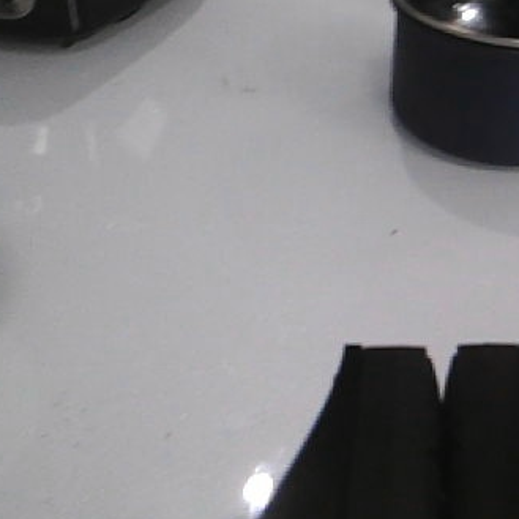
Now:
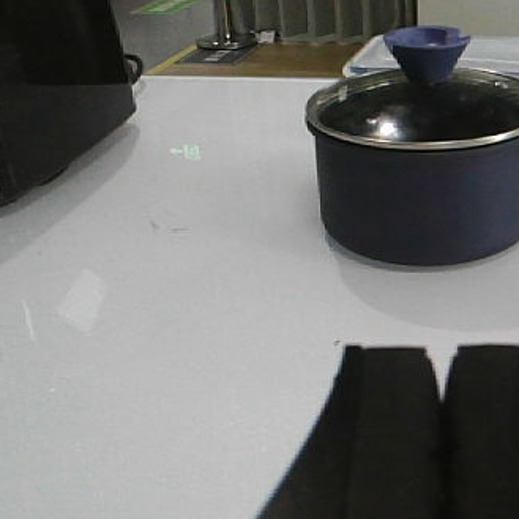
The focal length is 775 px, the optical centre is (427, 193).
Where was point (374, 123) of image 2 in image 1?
[462, 10]
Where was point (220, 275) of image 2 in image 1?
[286, 143]
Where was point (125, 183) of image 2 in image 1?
[198, 30]
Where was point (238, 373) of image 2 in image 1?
[299, 247]
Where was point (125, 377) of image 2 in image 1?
[191, 235]
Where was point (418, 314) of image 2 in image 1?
[477, 213]
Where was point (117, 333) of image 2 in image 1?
[185, 189]
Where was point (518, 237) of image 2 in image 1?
out of view
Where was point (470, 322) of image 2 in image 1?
out of view
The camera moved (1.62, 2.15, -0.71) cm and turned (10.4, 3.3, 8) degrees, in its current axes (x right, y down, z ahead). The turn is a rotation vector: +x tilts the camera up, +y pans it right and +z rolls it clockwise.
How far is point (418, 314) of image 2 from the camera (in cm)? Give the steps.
In image 1: (477, 213)
Lens distortion: small
Without the rotation = (477, 213) rotated by (-10.4, -3.3, -8) degrees = (445, 351)
Disparity in y = 351 − 314 = 37 px
Pixels from centre = 351 − 193 = 158 px
Depth = (focal length × move down − pixels from centre × move ahead) ÷ disparity = (775 × 2.15 − 158 × (-0.71)) ÷ 37 = (1666.25 − (-112.18)) ÷ 37 = 1778.43 ÷ 37 = 48.1 cm
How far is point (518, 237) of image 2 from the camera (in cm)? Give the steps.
In image 1: out of view, so can't triangulate
Depth by eye ≈ 54.8 cm
